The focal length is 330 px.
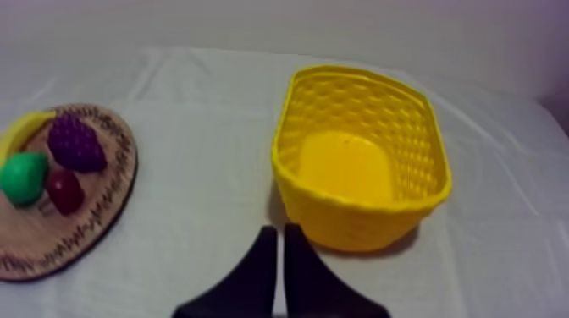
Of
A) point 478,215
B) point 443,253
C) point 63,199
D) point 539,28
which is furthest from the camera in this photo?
point 539,28

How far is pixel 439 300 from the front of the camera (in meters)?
0.31

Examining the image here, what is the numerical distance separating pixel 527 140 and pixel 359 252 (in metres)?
0.48

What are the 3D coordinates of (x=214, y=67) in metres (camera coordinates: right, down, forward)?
(-0.145, -0.171, 0.576)

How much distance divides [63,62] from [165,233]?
0.51 m

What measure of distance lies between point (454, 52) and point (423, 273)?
0.51m

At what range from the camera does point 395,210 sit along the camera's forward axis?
0.27 metres

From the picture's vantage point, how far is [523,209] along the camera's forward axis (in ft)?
1.38

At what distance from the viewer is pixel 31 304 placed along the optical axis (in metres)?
0.24

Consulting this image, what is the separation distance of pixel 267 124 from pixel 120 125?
217 millimetres

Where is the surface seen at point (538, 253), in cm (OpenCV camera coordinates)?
(35.3, 13.4, 36.4)

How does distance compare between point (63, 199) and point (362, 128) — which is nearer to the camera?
point (63, 199)

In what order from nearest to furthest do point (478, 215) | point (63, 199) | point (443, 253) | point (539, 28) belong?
point (63, 199) < point (443, 253) < point (478, 215) < point (539, 28)

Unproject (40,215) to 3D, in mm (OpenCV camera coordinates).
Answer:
(-318, 69, 319)

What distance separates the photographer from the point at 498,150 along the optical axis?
513 millimetres

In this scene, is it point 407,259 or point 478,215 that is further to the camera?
point 478,215

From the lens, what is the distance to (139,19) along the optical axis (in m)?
0.57

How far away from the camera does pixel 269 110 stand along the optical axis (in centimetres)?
50.6

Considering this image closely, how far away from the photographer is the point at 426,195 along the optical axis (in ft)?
1.11

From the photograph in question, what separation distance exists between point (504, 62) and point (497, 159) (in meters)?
0.31

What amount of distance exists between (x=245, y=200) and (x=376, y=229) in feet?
0.52

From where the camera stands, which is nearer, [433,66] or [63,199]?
[63,199]

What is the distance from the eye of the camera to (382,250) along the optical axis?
0.35 metres
